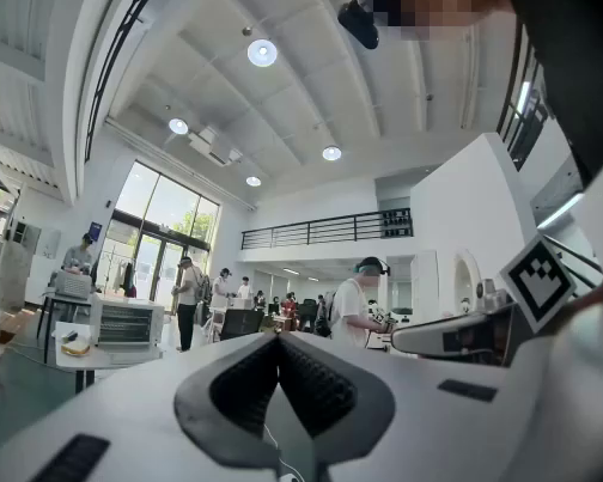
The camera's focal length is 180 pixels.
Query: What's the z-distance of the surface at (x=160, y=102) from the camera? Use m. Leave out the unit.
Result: 3.446
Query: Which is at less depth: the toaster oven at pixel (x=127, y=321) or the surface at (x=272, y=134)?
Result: toaster oven at pixel (x=127, y=321)
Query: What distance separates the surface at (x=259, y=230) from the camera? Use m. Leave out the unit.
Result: 6.875
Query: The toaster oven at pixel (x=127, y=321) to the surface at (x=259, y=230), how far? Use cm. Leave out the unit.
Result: 626.0
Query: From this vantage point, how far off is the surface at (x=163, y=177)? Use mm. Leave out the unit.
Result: 4775
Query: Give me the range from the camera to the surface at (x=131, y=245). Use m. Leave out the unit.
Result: 3.751
